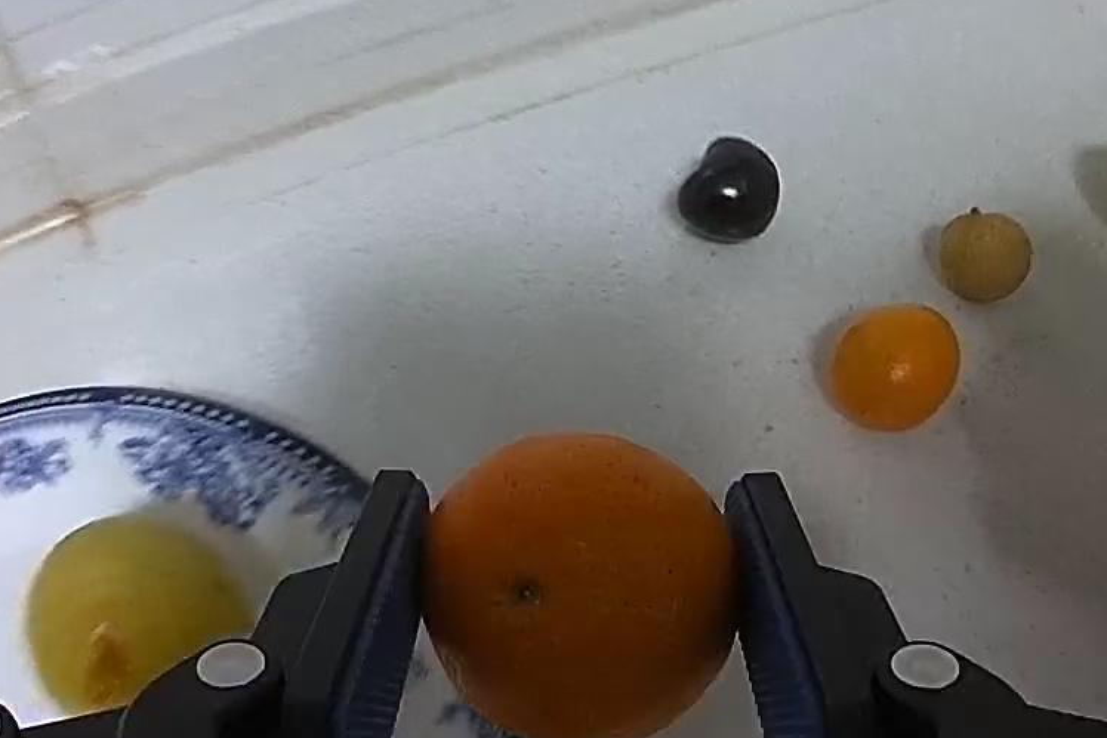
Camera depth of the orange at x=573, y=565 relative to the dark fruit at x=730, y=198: closer.
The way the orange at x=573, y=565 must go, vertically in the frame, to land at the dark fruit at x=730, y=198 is up.
